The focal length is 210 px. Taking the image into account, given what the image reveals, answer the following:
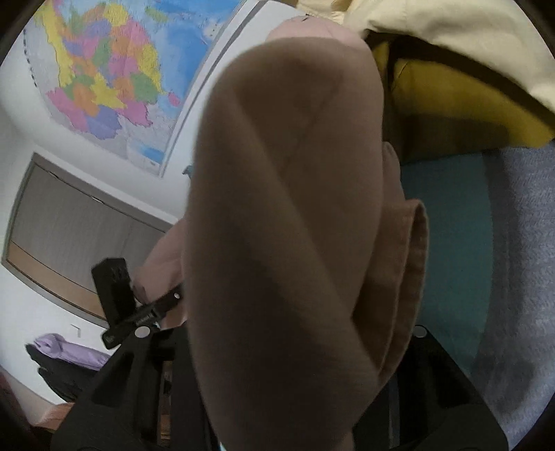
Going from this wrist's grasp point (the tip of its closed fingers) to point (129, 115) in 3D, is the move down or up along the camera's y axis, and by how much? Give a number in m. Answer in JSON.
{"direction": "up", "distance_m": 0.316}

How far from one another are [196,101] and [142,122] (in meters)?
0.209

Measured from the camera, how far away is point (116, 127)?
44.9 centimetres

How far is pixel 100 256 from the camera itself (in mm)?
1107

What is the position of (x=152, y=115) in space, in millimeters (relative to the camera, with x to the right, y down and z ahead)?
(-305, -258, 396)

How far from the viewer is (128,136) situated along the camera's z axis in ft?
1.602

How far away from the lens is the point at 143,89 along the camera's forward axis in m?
0.316

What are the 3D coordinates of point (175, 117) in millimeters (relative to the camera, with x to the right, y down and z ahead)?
(-234, -239, 395)

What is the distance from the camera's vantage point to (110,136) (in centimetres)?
49.9

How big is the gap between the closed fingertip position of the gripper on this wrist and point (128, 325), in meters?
0.200

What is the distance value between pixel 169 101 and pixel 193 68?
0.384ft

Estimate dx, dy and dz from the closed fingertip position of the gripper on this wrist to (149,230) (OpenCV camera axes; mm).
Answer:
(-934, 8, 1193)

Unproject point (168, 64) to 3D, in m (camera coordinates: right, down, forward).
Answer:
(-0.197, -0.281, 0.260)

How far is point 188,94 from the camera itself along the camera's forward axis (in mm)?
329

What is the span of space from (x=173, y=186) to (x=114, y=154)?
11.68 inches

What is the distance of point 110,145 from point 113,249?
3.138 ft

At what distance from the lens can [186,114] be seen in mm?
386

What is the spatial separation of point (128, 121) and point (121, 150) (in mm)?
218

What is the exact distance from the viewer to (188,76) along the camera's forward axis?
288 mm

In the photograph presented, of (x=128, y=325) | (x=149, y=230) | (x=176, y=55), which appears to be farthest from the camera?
(x=149, y=230)

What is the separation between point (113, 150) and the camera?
582 mm

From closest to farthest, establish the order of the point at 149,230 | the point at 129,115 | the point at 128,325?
the point at 128,325 < the point at 129,115 < the point at 149,230

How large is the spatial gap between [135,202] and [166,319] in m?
1.336

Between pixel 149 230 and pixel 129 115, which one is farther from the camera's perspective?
pixel 149 230

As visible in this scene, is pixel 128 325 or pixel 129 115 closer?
pixel 128 325

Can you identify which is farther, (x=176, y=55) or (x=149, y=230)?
(x=149, y=230)
